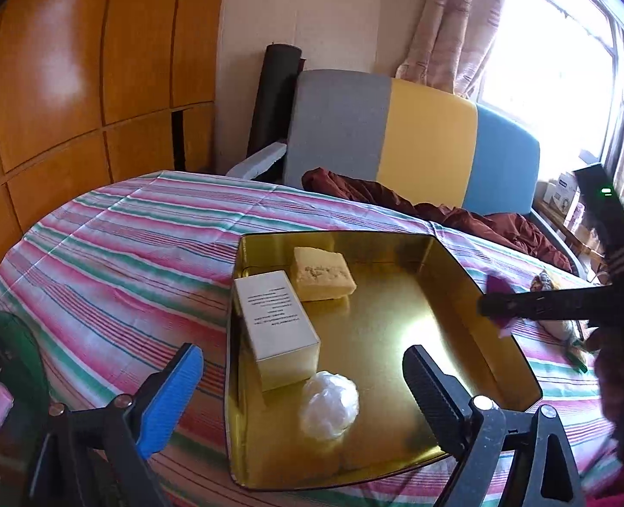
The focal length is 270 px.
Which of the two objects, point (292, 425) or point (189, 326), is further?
point (189, 326)

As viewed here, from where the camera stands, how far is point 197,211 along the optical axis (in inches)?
17.73

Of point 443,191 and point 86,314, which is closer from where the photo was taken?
point 86,314

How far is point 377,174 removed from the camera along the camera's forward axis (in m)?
0.97

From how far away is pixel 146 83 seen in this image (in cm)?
66.9

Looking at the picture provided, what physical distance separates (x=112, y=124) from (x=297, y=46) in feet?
2.91

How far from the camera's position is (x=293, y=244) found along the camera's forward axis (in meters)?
0.33

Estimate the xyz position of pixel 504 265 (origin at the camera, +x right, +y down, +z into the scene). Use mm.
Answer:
(383, 17, 425)

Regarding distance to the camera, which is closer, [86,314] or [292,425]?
[292,425]

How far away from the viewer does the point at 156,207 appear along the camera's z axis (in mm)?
457

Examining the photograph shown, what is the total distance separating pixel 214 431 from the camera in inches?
6.39

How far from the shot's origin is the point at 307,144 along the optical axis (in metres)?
0.98

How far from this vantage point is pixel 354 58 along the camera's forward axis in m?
0.97

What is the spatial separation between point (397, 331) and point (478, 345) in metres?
0.11

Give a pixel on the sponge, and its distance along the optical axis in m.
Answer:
[323,273], 0.295 m

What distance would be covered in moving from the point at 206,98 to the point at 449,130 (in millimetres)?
1118

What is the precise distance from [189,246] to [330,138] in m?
0.78

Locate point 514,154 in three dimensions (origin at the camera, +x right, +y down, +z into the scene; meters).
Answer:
(0.854, -0.432, 0.815)

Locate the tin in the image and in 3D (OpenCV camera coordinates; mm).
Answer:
(454, 292), at (185, 47, 305)
